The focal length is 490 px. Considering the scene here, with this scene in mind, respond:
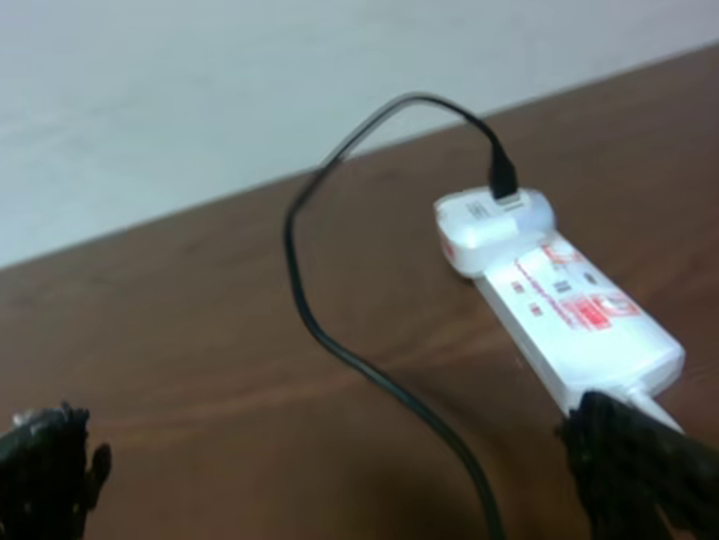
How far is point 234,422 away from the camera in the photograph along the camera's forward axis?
304 millimetres

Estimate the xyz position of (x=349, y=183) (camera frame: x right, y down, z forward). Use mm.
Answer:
(-12, -95, 535)

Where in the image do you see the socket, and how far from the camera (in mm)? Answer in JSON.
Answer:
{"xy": [583, 306], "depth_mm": 286}

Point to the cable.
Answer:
(307, 315)

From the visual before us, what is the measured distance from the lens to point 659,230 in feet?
1.188

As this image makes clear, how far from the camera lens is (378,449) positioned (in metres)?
0.267

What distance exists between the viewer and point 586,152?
47.0 centimetres

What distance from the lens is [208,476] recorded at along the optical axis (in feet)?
0.902

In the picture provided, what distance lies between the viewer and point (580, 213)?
1.308 ft

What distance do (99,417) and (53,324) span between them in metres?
0.171

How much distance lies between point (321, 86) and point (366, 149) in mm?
94

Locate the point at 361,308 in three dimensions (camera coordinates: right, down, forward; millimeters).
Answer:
(1, 28, 363)

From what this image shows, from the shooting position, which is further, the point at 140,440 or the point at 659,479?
the point at 140,440

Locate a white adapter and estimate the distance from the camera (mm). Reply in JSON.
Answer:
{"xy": [489, 234], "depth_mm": 314}

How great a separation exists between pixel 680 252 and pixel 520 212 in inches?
4.55

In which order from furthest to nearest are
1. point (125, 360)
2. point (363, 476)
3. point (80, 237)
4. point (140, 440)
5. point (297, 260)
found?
point (80, 237) → point (297, 260) → point (125, 360) → point (140, 440) → point (363, 476)

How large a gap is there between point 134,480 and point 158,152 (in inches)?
15.21

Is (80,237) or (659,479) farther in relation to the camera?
(80,237)

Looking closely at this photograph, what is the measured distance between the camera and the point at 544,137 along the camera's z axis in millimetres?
514

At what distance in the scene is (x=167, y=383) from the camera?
34.6cm
